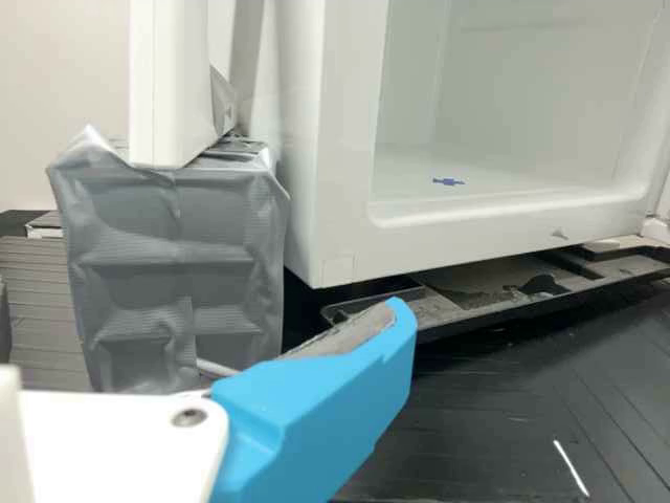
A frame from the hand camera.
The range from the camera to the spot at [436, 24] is 51.2 centimeters.
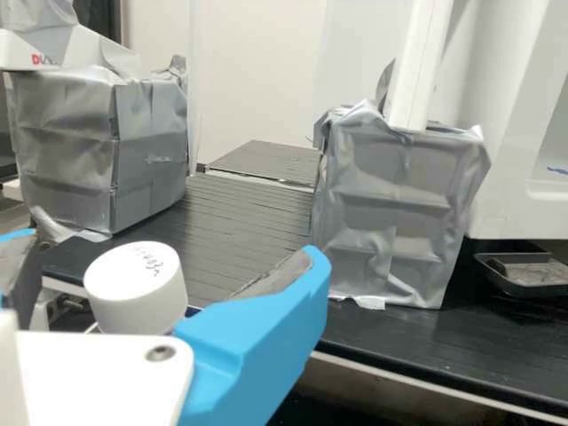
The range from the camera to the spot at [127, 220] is 30.3 centimeters.
